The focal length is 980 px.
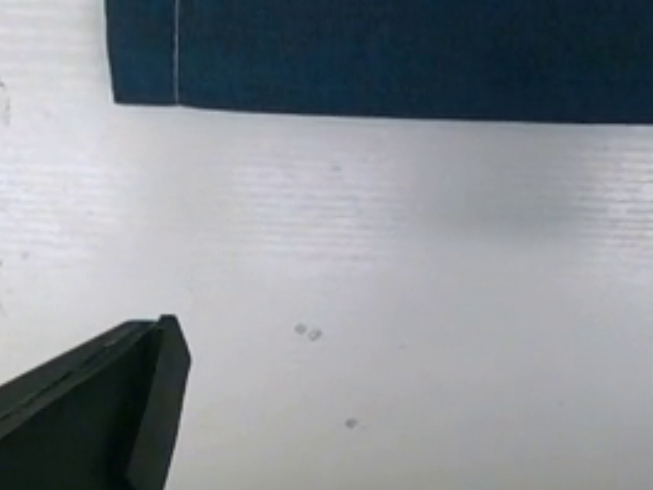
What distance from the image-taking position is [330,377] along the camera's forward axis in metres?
0.339

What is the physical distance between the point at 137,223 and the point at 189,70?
5.5 centimetres

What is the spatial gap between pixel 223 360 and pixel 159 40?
0.363 ft

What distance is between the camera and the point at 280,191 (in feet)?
1.010

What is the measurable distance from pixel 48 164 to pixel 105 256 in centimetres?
3.4

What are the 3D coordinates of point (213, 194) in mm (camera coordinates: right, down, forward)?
(-34, -16, 309)

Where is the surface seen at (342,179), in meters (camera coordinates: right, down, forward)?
(0.006, -0.020, 0.306)

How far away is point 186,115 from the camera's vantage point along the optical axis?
0.297m

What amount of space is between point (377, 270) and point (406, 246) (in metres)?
0.013

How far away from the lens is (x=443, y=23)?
280 millimetres

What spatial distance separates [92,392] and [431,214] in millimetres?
196

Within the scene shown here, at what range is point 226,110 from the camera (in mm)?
292

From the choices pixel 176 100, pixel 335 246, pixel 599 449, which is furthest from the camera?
pixel 599 449

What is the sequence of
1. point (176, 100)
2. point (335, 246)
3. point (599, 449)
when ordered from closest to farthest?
point (176, 100)
point (335, 246)
point (599, 449)

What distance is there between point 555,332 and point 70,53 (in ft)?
0.586

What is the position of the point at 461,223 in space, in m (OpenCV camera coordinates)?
(0.044, -0.007, 0.312)

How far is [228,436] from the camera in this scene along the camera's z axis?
0.351m

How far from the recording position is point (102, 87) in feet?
0.965

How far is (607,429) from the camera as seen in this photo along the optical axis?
349mm

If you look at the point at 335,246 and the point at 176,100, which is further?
the point at 335,246

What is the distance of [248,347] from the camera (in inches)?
13.15
